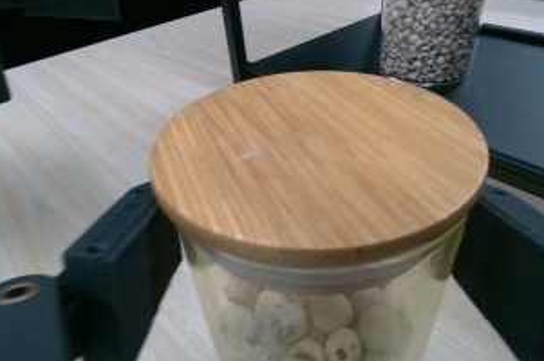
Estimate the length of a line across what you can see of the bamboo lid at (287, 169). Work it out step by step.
Actual span ≈ 6.3 cm
Opposite edges: (152, 169), (487, 169)
Apparent span = 487 - 152 = 335 px
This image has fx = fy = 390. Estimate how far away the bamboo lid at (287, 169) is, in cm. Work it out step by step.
Distance = focal length × actual span / apparent span = 390 × 6.3 / 335 = 7.3 cm
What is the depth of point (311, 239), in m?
0.060
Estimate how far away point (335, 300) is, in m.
0.067
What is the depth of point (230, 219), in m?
0.064
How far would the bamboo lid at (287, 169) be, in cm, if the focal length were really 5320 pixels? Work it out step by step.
Distance = focal length × actual span / apparent span = 5320 × 6.3 / 335 = 100.0 cm
